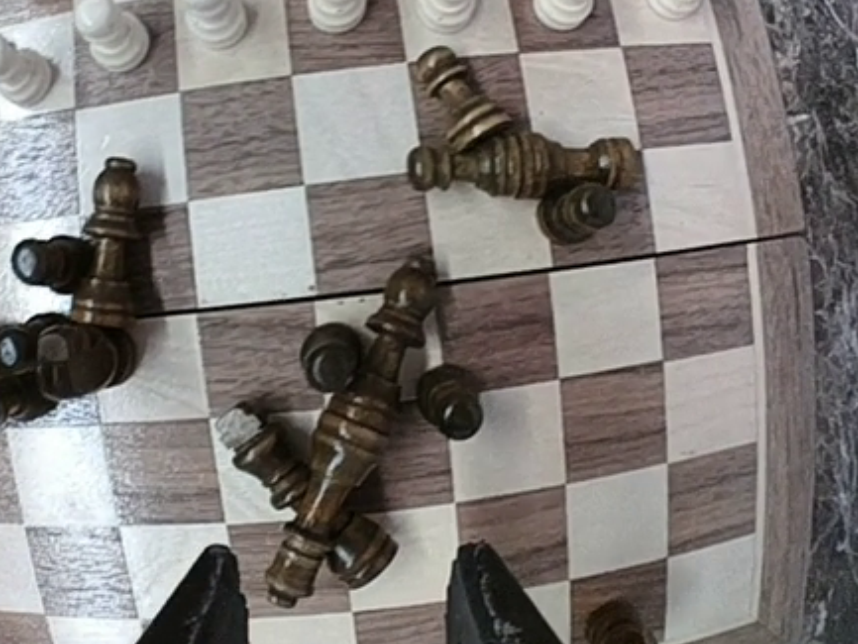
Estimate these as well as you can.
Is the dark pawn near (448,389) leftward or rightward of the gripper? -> Right
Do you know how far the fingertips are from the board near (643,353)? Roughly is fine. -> ~11 cm
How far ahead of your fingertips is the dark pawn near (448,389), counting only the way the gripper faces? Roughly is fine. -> ~7 cm
